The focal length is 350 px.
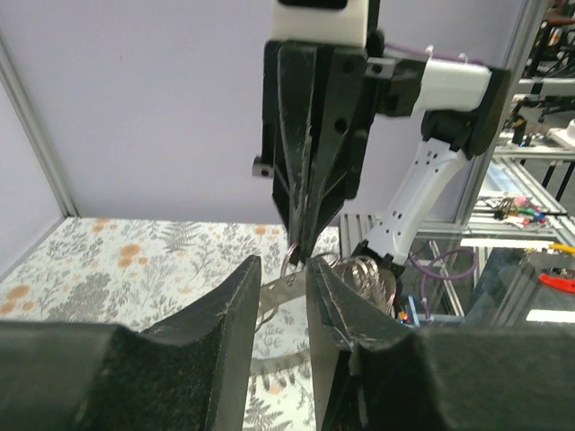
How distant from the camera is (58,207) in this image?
0.920 m

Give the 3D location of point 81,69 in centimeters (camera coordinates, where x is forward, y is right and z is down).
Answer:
(73.7, -44.5, -32.2)

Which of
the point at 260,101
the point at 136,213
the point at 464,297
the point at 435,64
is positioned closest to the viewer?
the point at 435,64

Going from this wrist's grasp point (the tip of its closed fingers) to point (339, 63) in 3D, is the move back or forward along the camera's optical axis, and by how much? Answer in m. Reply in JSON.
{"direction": "forward", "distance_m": 0.043}

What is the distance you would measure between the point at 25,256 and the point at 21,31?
475 millimetres

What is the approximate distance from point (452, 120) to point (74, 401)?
0.556 meters

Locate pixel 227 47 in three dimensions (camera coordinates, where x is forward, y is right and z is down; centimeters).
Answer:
(69.1, -12.3, -34.5)

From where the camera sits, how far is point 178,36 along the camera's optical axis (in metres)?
0.686

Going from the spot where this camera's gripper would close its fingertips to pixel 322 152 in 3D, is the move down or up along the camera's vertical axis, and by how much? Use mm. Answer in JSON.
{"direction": "up", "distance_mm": 57}

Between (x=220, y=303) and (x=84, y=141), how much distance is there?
907 mm

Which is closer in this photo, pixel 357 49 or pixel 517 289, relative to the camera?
pixel 357 49

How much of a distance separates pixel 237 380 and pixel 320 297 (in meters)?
0.030

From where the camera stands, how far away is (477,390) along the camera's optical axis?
3.0 cm

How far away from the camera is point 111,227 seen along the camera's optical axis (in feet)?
2.841

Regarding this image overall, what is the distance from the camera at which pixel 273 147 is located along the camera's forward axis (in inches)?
9.83

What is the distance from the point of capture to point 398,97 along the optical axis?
1.035 feet

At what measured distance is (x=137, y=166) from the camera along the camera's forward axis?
33.89 inches

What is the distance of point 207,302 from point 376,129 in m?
0.754

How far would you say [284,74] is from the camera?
0.197 meters

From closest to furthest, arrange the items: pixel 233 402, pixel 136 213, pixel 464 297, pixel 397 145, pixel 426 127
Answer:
pixel 233 402
pixel 426 127
pixel 464 297
pixel 397 145
pixel 136 213

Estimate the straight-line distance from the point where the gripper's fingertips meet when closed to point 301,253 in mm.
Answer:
39

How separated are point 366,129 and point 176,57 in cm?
61.8

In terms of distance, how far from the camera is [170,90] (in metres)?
0.749

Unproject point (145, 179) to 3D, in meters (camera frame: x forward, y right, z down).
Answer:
(0.879, -0.365, -0.104)

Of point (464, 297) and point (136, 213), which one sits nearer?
point (464, 297)

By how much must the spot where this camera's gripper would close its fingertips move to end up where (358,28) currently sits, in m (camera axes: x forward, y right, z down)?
(0.054, 0.044, -0.131)

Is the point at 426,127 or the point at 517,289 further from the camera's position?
the point at 517,289
